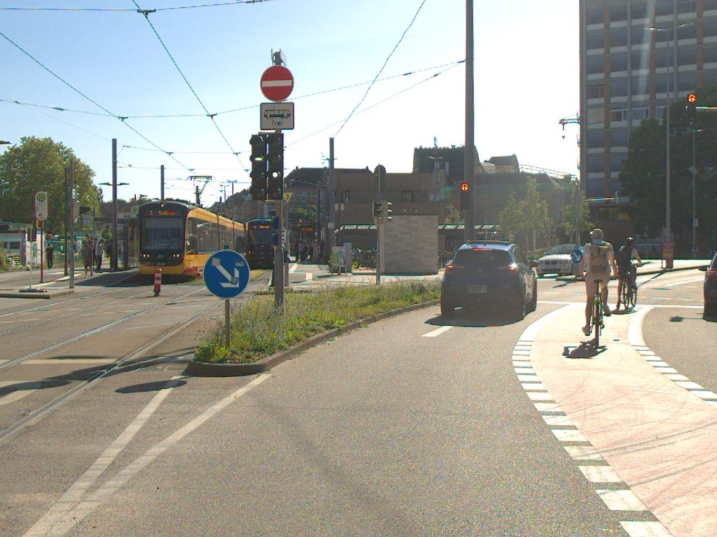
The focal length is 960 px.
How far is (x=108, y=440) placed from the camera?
7753mm

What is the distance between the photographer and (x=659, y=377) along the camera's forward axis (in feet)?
38.2

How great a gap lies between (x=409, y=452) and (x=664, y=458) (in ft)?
6.22

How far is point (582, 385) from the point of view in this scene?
35.9 ft

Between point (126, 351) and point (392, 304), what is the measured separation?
27.2ft

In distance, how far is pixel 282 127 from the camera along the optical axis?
16420 mm

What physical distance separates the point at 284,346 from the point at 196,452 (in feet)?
18.5

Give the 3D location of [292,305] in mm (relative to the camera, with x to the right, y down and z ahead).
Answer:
(-1289, 680, 18885)

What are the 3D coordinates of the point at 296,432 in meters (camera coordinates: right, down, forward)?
(-0.53, 1.33, 8.18)

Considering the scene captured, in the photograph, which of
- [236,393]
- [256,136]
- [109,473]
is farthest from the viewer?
[256,136]

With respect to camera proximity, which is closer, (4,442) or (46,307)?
(4,442)

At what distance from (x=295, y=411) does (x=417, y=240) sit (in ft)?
129

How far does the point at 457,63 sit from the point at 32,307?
14.3 meters

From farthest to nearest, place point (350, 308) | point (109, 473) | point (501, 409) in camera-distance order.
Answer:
point (350, 308)
point (501, 409)
point (109, 473)

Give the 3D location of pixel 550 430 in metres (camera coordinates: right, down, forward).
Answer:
(1.68, 1.35, 8.42)

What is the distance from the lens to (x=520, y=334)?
55.2 feet

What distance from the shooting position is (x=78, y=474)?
664 cm

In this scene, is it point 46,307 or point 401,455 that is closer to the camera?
point 401,455

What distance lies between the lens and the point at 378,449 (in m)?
7.52

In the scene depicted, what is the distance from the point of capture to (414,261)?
48265mm

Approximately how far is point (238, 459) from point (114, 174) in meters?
48.8

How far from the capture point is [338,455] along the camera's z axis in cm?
726
